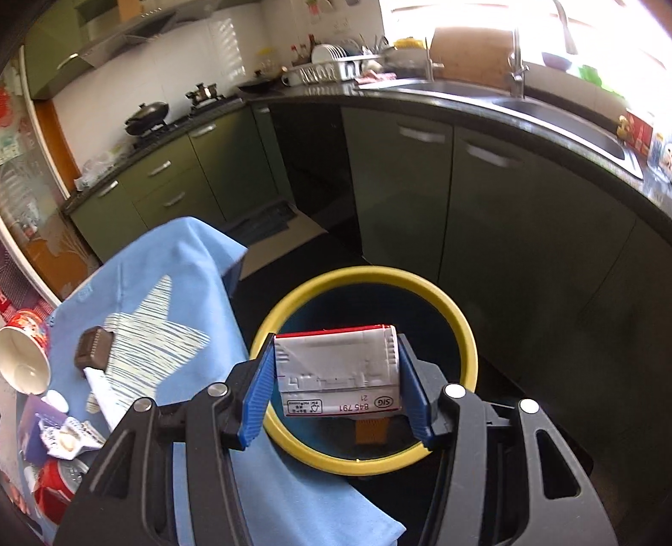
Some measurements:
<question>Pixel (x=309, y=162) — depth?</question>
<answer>1066 millimeters</answer>
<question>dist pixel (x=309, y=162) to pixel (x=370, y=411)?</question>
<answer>1116 millimeters</answer>
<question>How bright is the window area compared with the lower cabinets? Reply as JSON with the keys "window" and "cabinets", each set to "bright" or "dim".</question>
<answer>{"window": "bright", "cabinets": "dim"}</answer>
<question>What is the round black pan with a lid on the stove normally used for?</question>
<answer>It is normally used for cooking food.</answer>
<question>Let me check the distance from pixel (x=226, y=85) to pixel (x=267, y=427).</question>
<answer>2092 millimeters</answer>
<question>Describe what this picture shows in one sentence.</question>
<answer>A gripper holds a small white and red package over a yellow-rimmed bin in a kitchen with green cabinets, beside a surface covered with a blue cloth and scattered with items such as a red can and a paper cup.</answer>
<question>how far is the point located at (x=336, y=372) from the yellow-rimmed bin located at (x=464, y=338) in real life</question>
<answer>187 millimeters</answer>
